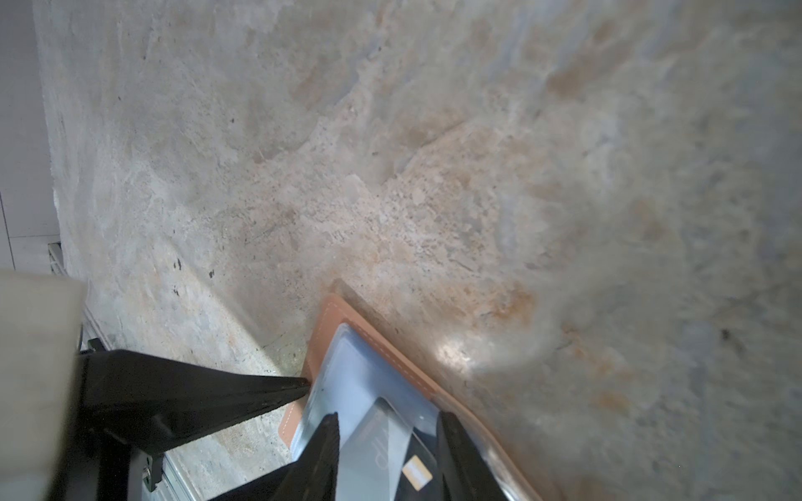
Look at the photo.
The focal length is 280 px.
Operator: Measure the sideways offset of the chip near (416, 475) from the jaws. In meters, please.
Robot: Right 0.011 meters
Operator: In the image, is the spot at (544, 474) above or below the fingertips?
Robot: Below
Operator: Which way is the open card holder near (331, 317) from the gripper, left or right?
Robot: Left
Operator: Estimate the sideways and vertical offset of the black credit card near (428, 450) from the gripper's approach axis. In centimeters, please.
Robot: Right 1.5 centimeters and down 2.0 centimeters
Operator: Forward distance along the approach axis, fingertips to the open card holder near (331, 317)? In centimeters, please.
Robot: 5.0 centimeters
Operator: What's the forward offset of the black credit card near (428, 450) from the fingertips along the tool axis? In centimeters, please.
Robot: 0.5 centimeters
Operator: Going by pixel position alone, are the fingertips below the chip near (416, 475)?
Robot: No
